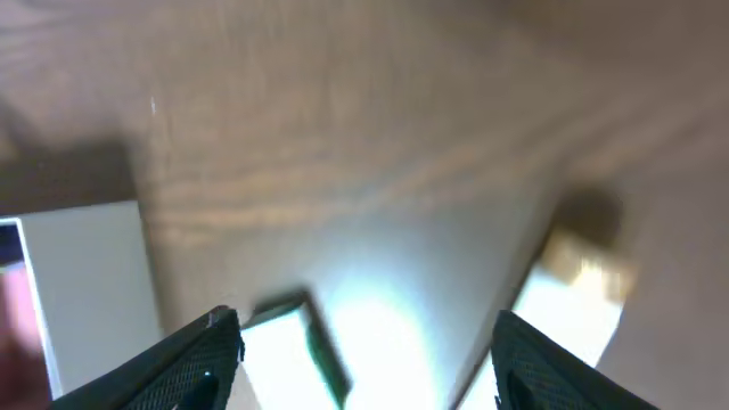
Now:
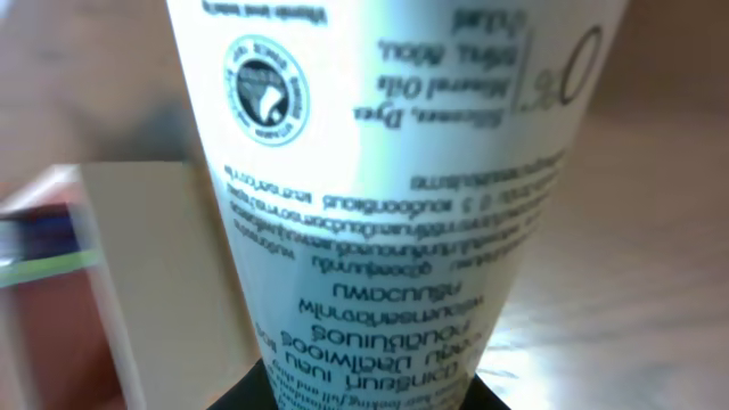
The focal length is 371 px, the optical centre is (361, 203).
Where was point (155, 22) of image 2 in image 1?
[122, 56]
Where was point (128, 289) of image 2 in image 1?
[76, 346]
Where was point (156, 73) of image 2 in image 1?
[115, 106]
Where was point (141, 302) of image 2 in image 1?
[88, 356]
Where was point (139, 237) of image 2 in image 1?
[90, 292]
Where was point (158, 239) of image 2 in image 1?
[107, 291]
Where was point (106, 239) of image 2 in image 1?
[59, 300]
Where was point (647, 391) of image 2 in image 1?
out of view
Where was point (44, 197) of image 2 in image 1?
out of view
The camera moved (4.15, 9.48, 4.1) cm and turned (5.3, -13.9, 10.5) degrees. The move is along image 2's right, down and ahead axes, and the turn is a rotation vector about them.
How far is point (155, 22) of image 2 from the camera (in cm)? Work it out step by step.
In image 1: (122, 56)
Lens distortion: small
Without the rotation = (122, 56) rotated by (-5.3, 13.9, -10.5) degrees = (222, 140)
Parallax in y = 140 - 22 = 118 px
Pixels from centre = 140 - 203 = -63 px
Depth = (focal length · move down - pixels from centre · move ahead) / parallax = (371 · 9.48 - (-63) · 4.1) / 118 = (3517.08 - (-258.3)) / 118 = 3775.38 / 118 = 32.0 cm
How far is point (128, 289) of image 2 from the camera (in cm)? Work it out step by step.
In image 1: (76, 346)
Lens distortion: small
Without the rotation = (76, 346) rotated by (-5.3, 13.9, -10.5) degrees = (219, 403)
Parallax in y = 403 - 289 = 114 px
Pixels from centre = 403 - 203 = 200 px
Depth = (focal length · move down - pixels from centre · move ahead) / parallax = (371 · 9.48 - 200 · 4.1) / 114 = (3517.08 - 820) / 114 = 2697.08 / 114 = 23.7 cm
